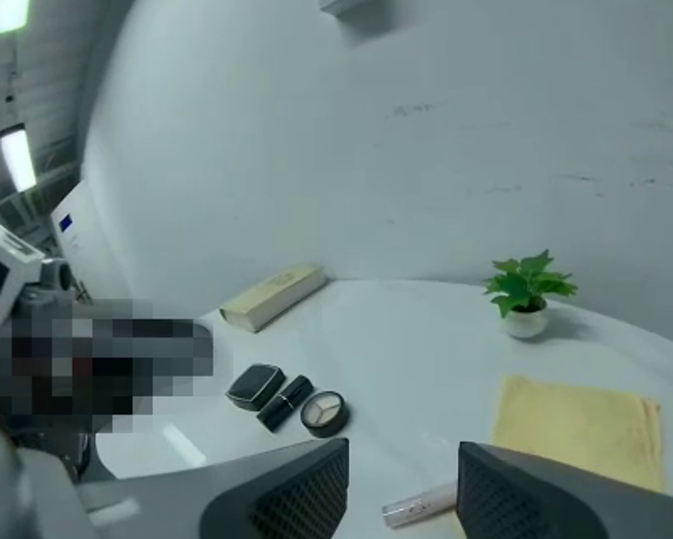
How far is point (272, 383) from me, looking through this camera, in inches?
Looking through the camera, point (272, 383) is about 12 inches away.
How far is point (334, 484) from me, looking through this camera, in inches?
Looking through the camera, point (334, 484) is about 3 inches away.
How far is point (432, 400) from me, looking through this camera, in inches?
Looking through the camera, point (432, 400) is about 9 inches away.
How far is point (408, 227) from me, looking through this camera, in inches?
Looking through the camera, point (408, 227) is about 19 inches away.
